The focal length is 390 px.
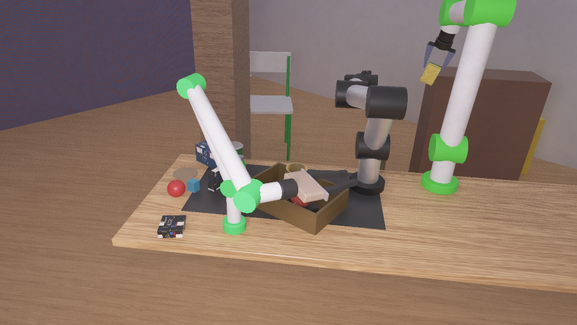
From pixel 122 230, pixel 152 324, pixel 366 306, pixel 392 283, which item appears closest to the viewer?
pixel 122 230

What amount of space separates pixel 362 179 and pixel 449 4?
0.770 metres

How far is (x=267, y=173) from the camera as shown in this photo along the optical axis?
1.417 meters

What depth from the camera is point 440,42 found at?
64.47 inches

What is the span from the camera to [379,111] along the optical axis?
1167 mm

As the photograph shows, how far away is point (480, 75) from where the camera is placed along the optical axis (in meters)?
1.234

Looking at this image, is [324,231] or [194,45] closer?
[324,231]

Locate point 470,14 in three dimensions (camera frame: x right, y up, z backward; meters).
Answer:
(0.528, 0.429, -1.138)

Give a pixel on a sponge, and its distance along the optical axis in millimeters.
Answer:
[430,73], 1766 millimeters

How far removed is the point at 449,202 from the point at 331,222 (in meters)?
0.454

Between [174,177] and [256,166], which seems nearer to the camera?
[174,177]

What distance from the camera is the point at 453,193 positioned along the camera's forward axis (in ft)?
4.772

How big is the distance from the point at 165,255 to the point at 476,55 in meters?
1.911

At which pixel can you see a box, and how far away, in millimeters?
(172,226), 1180 millimeters

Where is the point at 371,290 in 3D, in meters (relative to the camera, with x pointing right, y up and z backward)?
(0.449, -0.688, -2.111)

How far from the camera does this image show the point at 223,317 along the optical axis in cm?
192.1

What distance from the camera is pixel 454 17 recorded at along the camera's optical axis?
56.82 inches

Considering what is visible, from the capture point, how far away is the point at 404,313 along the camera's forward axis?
197.8cm

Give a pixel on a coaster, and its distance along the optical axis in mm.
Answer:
(185,173), 1514 mm

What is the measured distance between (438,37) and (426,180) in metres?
0.628
